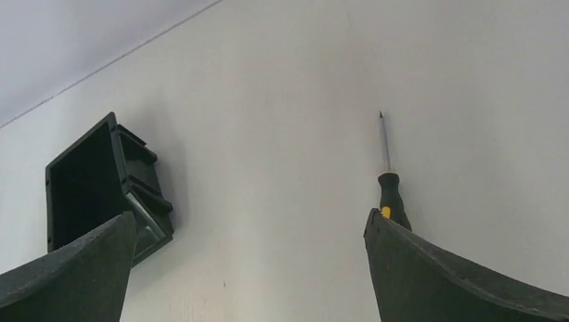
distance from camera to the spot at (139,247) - 15.8 in
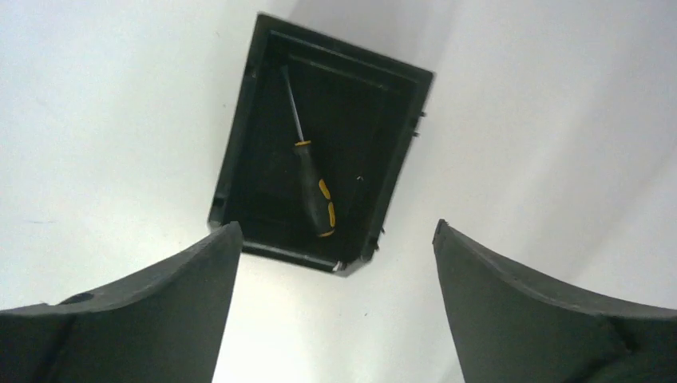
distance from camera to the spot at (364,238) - 10.3 in
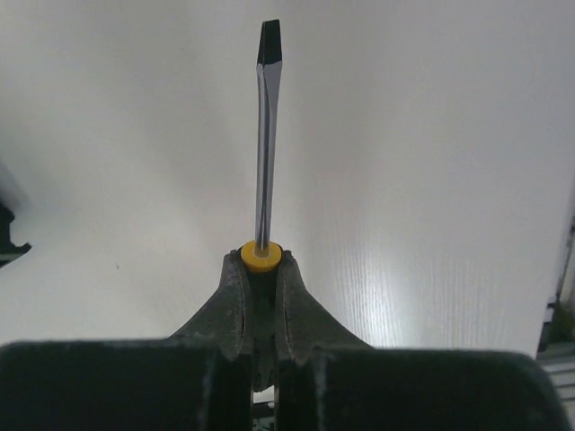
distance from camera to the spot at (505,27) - 10.6 in
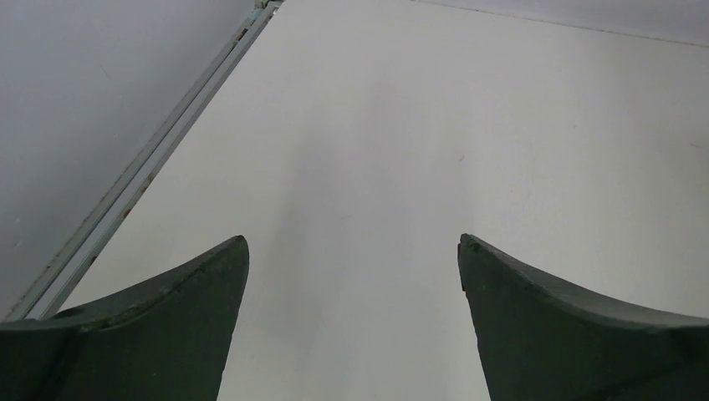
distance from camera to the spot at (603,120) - 13.6 in
